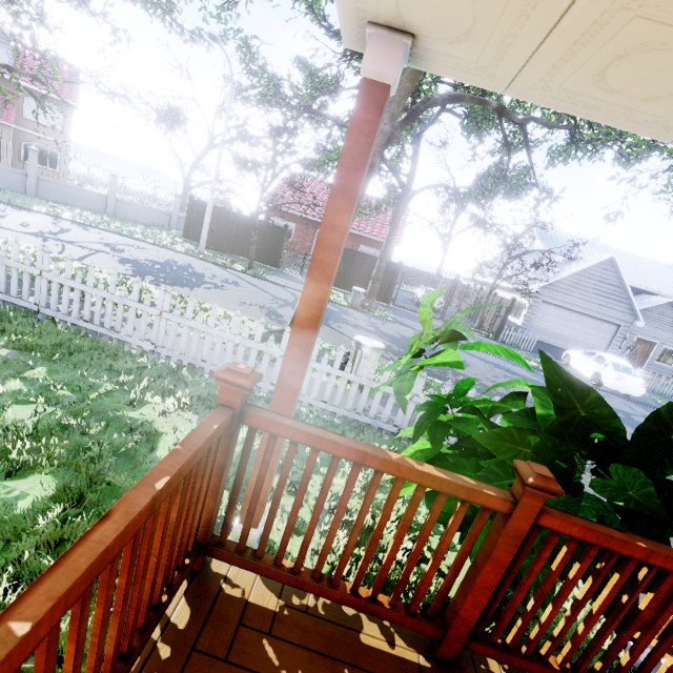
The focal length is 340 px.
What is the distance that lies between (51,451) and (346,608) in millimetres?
2847

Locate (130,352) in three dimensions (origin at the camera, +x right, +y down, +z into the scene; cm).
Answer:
(-315, 25, 516)

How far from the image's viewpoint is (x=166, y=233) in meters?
20.9

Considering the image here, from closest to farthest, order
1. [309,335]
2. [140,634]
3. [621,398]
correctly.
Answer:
1. [140,634]
2. [309,335]
3. [621,398]

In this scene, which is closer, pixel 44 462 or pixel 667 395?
pixel 44 462

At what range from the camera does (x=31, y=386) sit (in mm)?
3689

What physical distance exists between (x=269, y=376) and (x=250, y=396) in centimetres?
95

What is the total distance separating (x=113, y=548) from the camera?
0.76 meters

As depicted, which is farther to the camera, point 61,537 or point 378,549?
point 378,549

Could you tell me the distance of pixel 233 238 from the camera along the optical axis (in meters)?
20.2

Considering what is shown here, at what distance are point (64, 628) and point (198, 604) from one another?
2.99 feet

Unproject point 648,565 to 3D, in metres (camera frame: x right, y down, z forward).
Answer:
(1.31, 0.96, 1.41)

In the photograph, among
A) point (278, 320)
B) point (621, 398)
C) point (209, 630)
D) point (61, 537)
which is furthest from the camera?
point (621, 398)

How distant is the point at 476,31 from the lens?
1.57 metres

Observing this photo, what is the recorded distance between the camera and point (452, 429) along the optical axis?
3133 mm

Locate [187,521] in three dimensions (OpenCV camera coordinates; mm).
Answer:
(-618, 766, 1397)

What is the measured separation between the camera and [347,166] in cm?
195

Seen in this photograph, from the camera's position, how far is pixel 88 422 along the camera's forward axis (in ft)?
11.5

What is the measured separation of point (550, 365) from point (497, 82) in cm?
160

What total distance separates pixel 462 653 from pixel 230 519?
1336 millimetres

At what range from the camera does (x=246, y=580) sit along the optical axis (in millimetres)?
1694

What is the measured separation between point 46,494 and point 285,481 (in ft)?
7.27
